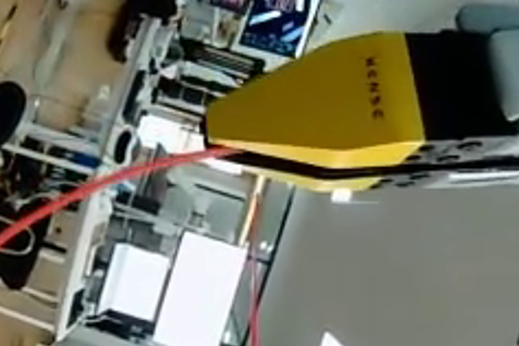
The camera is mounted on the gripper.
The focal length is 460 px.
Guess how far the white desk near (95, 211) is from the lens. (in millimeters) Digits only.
1963

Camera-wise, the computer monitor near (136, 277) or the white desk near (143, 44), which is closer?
white desk

